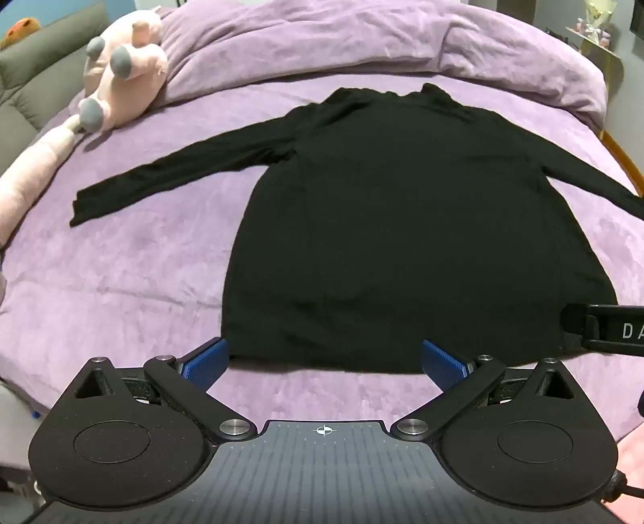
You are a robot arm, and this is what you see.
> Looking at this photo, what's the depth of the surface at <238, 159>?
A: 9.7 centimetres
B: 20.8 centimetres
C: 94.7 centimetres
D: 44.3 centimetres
D
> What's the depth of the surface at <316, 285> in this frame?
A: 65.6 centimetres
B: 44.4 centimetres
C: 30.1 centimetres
C
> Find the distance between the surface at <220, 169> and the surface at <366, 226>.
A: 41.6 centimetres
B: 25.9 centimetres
B
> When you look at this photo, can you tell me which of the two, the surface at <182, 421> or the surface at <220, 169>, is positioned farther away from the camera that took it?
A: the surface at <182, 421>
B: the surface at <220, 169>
B
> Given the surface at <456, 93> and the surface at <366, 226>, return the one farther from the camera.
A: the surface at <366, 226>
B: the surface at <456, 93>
B
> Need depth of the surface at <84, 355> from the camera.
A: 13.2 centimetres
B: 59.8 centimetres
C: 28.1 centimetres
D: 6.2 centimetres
C
